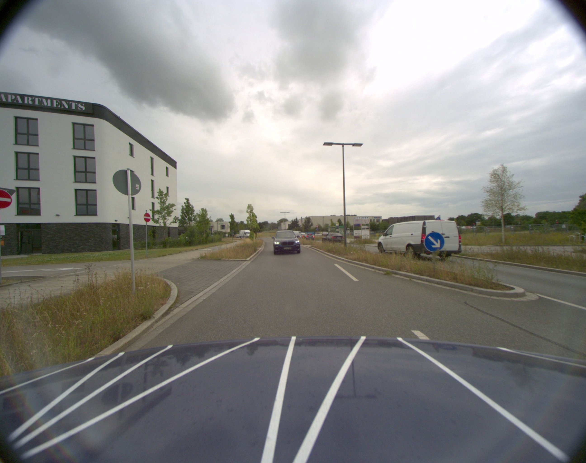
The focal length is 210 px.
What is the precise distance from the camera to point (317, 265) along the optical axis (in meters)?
9.44

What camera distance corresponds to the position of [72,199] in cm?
1962

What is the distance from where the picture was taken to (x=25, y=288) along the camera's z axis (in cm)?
613

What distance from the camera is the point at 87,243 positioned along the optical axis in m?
20.0

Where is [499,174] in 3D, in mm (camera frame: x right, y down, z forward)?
(17316, -4960, 17310)

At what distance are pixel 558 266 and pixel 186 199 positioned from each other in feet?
111

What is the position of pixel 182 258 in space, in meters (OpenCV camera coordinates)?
(-7.26, 1.58, 13.39)

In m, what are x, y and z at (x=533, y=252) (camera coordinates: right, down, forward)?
(9.34, 0.71, 8.04)

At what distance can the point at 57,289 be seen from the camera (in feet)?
20.0

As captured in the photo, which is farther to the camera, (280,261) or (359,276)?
(280,261)

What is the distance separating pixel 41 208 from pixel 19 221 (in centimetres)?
205

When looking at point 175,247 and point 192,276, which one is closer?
point 192,276

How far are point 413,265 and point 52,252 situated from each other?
29.3 meters

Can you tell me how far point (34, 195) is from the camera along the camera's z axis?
19.1m

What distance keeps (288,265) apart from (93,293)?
673cm

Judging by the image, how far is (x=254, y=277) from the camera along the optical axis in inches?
303

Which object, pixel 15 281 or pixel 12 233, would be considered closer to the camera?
pixel 15 281

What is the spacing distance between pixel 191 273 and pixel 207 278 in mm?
1422

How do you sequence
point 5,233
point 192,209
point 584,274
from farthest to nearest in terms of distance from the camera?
point 192,209 → point 5,233 → point 584,274

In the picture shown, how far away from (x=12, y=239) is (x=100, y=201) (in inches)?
290

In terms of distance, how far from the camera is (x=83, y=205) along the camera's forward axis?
20.0 meters

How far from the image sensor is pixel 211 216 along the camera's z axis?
4400cm

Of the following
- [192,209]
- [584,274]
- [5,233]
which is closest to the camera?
[584,274]
